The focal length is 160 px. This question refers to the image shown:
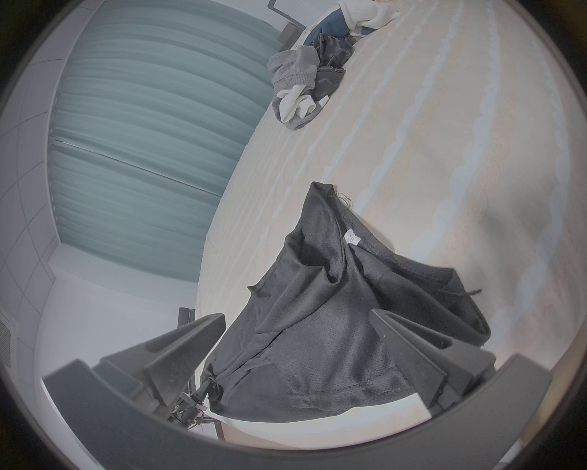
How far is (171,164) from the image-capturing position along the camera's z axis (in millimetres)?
1221

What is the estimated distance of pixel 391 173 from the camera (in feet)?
0.430

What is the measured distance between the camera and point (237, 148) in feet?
4.458

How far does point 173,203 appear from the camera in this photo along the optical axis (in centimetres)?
146.1

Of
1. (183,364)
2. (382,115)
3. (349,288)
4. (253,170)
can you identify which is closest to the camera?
(183,364)

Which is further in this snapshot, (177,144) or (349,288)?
(177,144)

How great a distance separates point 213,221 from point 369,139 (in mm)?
1394

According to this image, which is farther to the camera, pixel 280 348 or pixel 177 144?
pixel 177 144

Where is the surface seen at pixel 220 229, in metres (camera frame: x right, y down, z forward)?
(-0.391, -0.030, 0.812)

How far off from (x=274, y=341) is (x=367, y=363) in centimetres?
13.3

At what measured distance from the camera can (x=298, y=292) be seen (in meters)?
0.151

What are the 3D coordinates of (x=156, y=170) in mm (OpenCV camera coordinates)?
(-1351, -638, 1188)

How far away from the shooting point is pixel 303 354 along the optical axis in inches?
5.37

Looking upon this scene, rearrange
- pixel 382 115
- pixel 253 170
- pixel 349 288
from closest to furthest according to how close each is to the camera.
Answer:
pixel 349 288 < pixel 382 115 < pixel 253 170

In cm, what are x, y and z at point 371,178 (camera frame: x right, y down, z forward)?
(8.1, -5.9, 14.9)

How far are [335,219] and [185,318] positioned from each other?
8.519 ft

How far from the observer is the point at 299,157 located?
0.291 m

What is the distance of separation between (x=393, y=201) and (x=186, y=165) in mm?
1742

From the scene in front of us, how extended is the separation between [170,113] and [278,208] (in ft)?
5.199

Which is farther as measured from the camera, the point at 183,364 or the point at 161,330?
the point at 161,330

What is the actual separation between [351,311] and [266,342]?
0.141 m

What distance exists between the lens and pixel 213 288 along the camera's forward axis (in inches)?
23.44

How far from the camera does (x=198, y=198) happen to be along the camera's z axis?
1.533m
